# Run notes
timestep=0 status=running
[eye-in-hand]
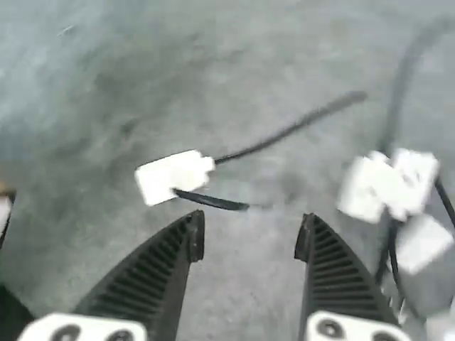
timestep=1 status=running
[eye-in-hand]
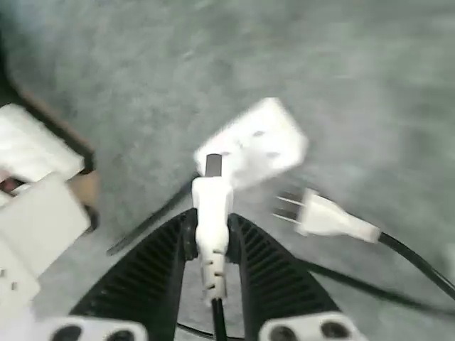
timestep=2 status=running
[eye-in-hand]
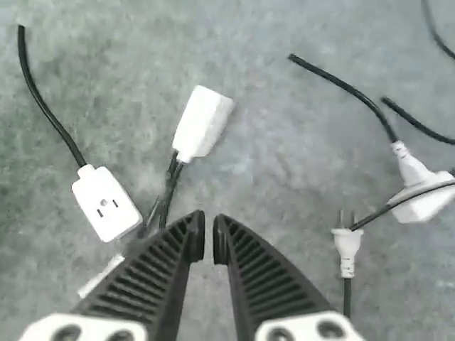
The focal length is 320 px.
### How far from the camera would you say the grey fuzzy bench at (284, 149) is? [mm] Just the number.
272

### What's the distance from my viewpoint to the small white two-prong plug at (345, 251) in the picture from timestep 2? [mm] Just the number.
254

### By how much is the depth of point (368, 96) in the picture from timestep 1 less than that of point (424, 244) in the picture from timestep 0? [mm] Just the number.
118

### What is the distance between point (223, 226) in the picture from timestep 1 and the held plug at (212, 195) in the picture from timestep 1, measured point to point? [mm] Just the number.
13

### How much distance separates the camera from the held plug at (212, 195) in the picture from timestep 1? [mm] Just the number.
129

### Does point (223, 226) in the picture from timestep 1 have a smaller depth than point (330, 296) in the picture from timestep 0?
No.

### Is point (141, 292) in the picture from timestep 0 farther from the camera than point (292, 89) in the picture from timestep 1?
No.

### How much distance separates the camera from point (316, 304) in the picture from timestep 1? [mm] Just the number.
83

